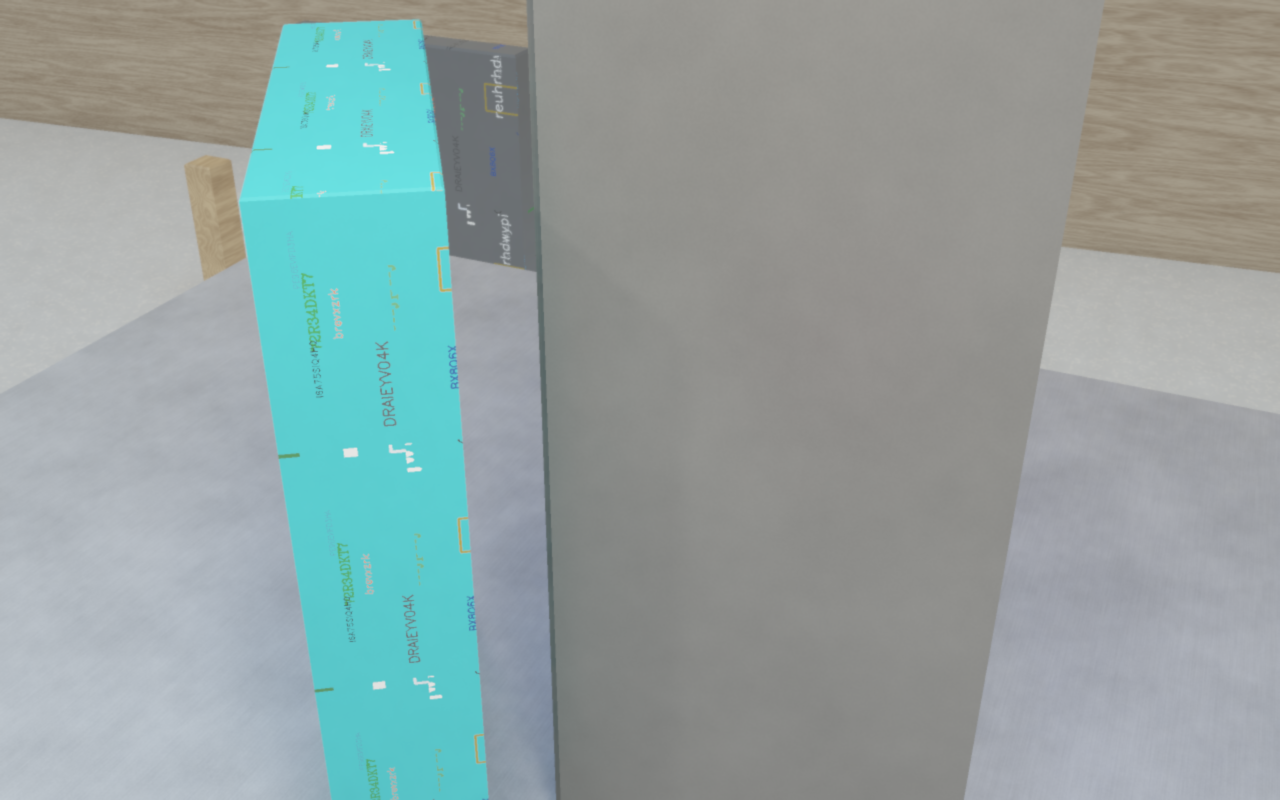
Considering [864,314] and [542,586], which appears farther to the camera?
[542,586]

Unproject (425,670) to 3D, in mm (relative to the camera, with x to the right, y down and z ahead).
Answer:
(-71, 90, 433)

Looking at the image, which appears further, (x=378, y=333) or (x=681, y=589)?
(x=681, y=589)

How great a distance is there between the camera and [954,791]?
0.478 meters

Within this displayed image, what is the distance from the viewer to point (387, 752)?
1.468 feet

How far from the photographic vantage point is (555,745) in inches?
20.46

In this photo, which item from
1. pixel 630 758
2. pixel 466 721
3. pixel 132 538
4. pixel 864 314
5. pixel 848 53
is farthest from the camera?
pixel 132 538

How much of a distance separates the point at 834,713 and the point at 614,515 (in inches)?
4.36

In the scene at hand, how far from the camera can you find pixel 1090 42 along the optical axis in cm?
34.4

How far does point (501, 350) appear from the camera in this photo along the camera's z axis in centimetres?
91.5

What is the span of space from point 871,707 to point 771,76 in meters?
0.231

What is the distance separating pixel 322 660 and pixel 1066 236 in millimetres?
3166

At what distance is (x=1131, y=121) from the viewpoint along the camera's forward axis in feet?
10.284

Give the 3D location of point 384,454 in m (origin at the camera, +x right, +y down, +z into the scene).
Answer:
(-0.077, 0.016, 0.390)

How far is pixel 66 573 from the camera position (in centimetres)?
68.8

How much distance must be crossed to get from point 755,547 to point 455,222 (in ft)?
6.121

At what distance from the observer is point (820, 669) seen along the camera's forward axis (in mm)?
465
